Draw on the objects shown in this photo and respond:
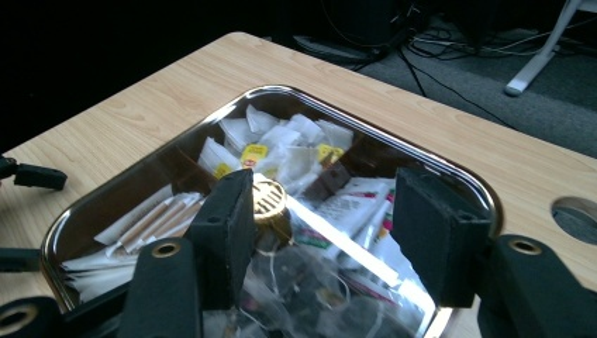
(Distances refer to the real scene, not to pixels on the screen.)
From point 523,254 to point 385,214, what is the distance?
16.5 cm

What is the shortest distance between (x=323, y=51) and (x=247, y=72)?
4.263 ft

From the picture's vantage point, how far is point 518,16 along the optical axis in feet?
5.65

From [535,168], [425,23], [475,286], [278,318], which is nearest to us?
[475,286]

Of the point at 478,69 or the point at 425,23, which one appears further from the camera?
the point at 425,23

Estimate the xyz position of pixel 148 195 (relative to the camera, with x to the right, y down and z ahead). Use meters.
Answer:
(-0.133, 0.022, 0.273)

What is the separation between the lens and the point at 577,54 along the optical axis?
1.57 meters

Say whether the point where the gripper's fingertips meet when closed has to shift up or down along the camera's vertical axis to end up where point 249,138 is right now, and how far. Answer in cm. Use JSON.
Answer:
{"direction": "up", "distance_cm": 3.9}

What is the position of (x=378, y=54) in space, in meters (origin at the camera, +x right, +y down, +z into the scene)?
(0.437, -0.626, 1.647)

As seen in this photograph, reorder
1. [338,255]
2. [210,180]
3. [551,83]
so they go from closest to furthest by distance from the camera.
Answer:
[338,255] < [210,180] < [551,83]

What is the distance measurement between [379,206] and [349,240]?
3.6 centimetres

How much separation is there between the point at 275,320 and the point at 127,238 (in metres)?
0.14

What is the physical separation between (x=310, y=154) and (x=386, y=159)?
0.231 ft

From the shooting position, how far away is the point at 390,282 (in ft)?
0.66

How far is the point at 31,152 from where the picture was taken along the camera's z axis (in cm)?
37.3

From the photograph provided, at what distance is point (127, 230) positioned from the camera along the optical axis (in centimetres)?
24.6

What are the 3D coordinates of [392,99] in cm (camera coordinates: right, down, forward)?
(12.2, -9.1, 39.4)

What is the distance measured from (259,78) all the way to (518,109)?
1368 millimetres

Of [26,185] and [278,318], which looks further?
[26,185]

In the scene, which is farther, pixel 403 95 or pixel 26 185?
pixel 403 95

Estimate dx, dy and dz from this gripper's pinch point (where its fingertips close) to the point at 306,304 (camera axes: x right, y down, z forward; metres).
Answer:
(-0.004, 0.073, 0.071)

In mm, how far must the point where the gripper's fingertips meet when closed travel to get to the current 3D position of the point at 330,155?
158

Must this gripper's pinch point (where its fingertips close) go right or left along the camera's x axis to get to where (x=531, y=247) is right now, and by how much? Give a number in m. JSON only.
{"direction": "right", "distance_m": 0.041}

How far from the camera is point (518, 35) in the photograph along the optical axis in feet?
5.60

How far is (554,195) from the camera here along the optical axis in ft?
0.93

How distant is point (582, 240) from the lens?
0.26 metres

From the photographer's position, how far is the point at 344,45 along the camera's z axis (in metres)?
1.61
